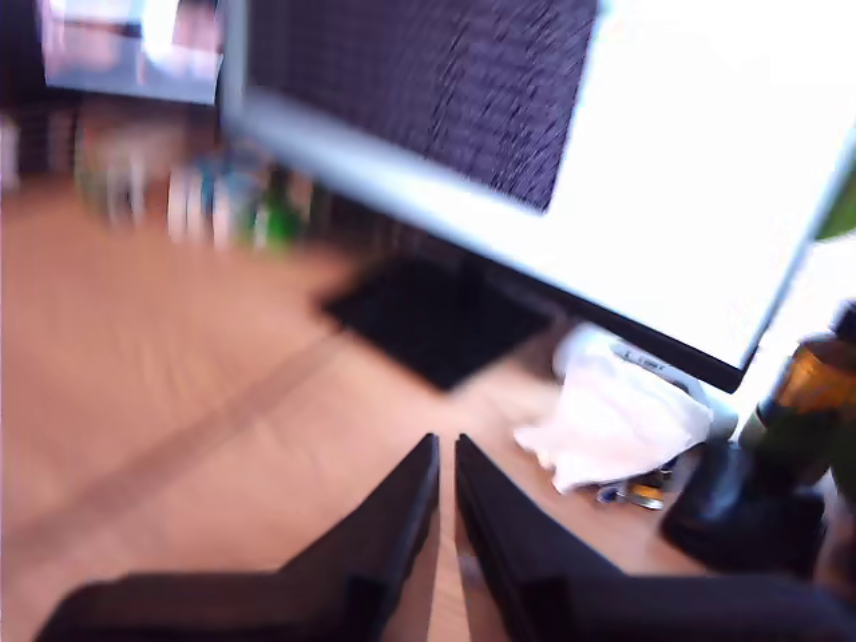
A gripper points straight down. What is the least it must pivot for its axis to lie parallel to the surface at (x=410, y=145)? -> Approximately 3°.
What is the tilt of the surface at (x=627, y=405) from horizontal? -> Approximately 42°.
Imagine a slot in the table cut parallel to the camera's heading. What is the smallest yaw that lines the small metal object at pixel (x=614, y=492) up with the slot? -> Approximately 73°.
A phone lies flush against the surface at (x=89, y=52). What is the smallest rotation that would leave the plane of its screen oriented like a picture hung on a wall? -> Approximately 2°.
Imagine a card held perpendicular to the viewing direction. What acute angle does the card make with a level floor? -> Approximately 57°.
